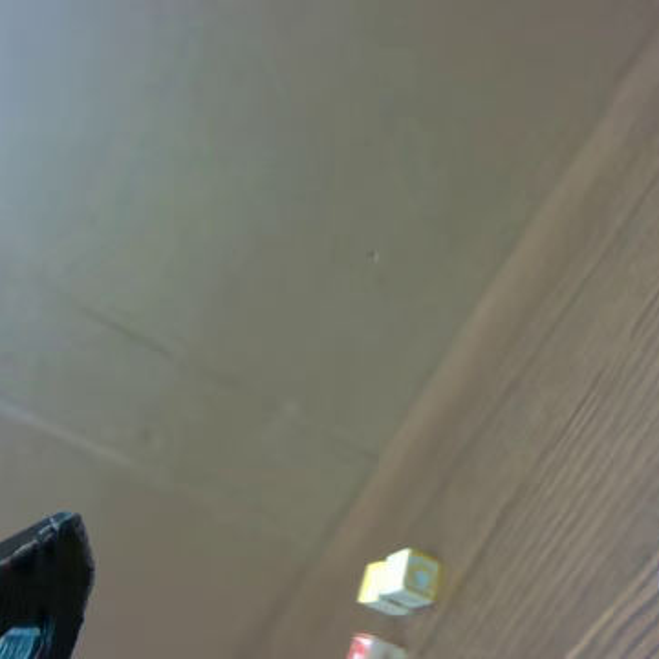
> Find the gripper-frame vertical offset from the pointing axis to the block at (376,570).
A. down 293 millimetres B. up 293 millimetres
A. down 293 millimetres
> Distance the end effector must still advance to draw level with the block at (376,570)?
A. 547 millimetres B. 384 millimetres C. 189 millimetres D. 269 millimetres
D. 269 millimetres
